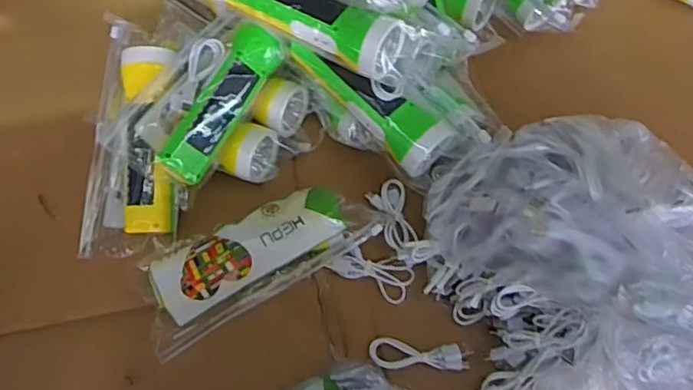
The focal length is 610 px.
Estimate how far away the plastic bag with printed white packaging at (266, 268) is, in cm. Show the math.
Opposite edges: (155, 353), (382, 215)
Actual span ≈ 23.1 cm
Apparent span = √((382 - 155)² + (353 - 215)²) = 266 px
Distance = focal length · actual span / apparent span = 610 · 23.1 / 266 = 53.0 cm
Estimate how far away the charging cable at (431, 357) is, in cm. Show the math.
Opposite edges: (368, 351), (472, 353)
Actual span ≈ 8.7 cm
Apparent span = √((472 - 368)² + (353 - 351)²) = 104 px
Distance = focal length · actual span / apparent span = 610 · 8.7 / 104 = 51.0 cm
